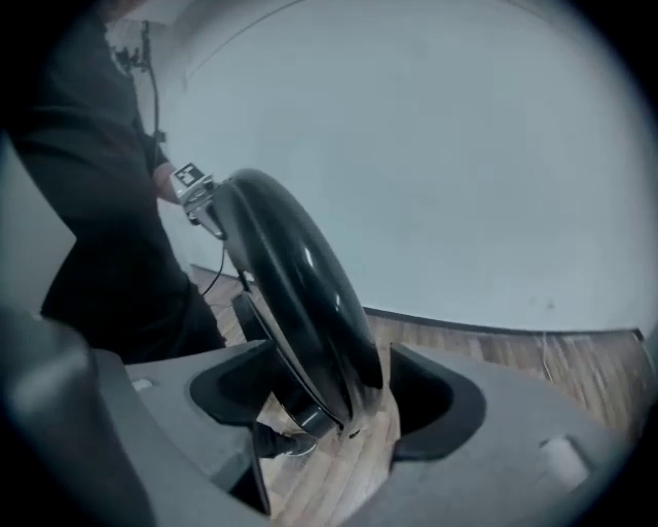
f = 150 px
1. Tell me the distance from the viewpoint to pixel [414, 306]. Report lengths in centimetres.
96.1 centimetres
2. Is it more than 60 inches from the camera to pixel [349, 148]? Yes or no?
no
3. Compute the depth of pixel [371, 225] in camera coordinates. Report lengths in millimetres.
808 millimetres
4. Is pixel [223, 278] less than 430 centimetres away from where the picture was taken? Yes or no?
yes
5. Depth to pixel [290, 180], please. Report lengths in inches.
32.7 inches
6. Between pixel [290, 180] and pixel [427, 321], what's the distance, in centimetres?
130.7 centimetres
